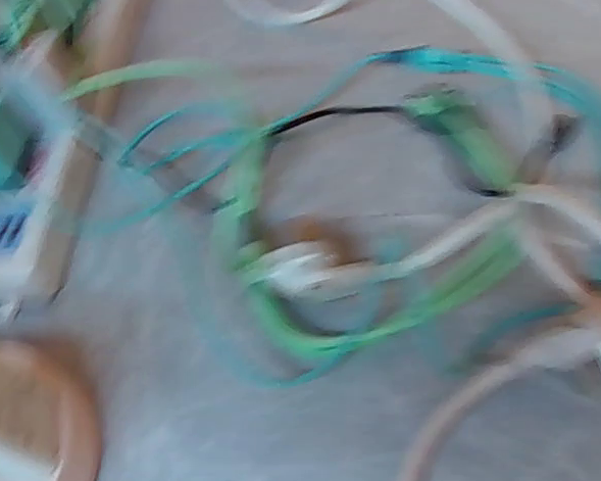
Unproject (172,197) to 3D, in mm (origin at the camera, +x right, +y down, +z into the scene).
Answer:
(-69, -23, 370)

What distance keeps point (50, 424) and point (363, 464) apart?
135 millimetres

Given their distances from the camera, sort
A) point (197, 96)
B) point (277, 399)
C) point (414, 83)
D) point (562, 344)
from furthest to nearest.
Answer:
point (197, 96), point (414, 83), point (277, 399), point (562, 344)

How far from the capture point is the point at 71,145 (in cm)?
37.8

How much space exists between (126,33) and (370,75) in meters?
0.184

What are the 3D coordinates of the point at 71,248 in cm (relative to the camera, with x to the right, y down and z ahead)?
(-12.7, 0.5, 37.1)

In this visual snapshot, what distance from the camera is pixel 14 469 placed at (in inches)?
10.28

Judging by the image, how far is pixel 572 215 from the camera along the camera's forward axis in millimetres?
277

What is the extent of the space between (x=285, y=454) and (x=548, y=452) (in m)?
0.110

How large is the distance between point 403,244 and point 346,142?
0.072m

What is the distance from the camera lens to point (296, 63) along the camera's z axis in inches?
15.90

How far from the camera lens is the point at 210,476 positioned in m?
0.281

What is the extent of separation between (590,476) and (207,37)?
351 millimetres

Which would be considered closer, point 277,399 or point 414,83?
point 277,399

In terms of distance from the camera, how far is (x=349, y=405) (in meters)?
0.284

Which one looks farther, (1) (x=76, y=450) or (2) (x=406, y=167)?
(2) (x=406, y=167)

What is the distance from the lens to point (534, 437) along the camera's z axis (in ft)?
0.840

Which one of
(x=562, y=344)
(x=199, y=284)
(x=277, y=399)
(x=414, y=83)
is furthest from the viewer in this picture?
(x=414, y=83)

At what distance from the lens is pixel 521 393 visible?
0.876 ft

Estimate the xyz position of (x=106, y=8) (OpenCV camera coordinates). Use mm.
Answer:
(-132, -164, 449)

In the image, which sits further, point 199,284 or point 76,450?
point 199,284

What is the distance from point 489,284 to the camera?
0.296 m

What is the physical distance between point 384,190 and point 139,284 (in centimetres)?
13.3
